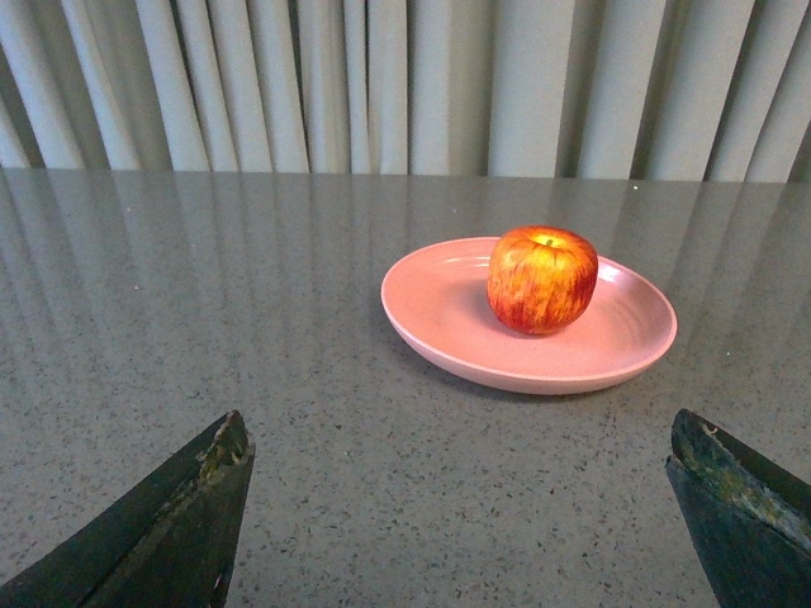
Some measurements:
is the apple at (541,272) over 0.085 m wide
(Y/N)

N

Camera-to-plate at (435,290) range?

0.385 m

